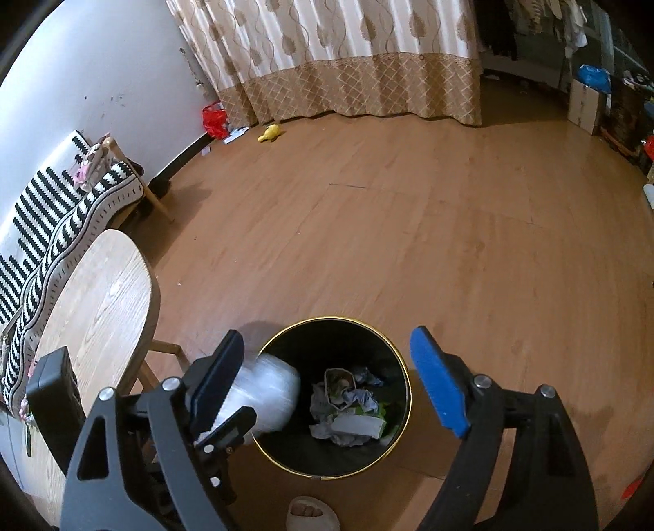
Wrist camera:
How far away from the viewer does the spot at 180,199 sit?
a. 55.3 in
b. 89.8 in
a
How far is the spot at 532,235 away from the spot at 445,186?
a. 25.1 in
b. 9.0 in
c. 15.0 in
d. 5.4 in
c
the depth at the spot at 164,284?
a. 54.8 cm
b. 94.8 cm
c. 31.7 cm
b
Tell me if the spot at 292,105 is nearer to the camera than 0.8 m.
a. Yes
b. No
b
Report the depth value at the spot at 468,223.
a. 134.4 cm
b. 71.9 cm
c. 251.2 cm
b
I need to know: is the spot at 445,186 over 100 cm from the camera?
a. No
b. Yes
a
